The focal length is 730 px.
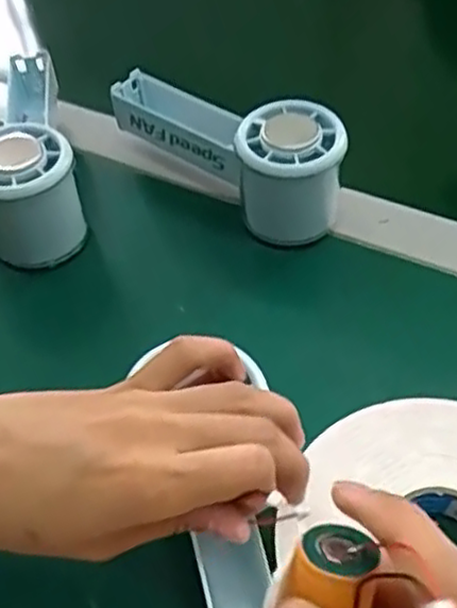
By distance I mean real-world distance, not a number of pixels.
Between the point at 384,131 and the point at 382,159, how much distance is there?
61 mm

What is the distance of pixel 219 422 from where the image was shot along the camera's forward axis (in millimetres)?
244

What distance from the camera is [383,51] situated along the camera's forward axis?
1.124 m

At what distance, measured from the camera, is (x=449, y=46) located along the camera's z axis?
109.2cm

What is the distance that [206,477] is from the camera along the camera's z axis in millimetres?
227

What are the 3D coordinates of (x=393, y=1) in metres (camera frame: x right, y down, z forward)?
(0.226, -0.410, 1.036)

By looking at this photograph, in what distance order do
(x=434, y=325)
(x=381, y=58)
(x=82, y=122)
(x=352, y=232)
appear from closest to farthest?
1. (x=434, y=325)
2. (x=352, y=232)
3. (x=82, y=122)
4. (x=381, y=58)

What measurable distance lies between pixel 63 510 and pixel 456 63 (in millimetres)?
1064

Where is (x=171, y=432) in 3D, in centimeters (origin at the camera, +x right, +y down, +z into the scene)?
(-1.8, 4.2, 23.5)

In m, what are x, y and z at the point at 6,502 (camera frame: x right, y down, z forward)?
(-0.069, 0.062, 0.225)

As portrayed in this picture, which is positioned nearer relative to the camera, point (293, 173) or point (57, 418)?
point (57, 418)

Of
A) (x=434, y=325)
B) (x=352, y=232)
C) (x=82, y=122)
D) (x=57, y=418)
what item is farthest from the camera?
(x=82, y=122)

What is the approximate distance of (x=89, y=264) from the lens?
0.428 metres

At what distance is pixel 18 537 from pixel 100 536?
0.026 m

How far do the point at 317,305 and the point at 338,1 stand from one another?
0.757 m

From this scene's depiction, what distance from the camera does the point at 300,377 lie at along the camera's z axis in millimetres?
405

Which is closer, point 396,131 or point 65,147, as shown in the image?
point 65,147

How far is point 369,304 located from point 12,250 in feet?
0.654

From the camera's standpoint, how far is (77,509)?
0.739 ft

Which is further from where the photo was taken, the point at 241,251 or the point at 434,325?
the point at 241,251

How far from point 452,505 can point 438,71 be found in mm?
969

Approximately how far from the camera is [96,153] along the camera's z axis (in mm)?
484

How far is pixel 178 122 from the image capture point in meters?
0.434
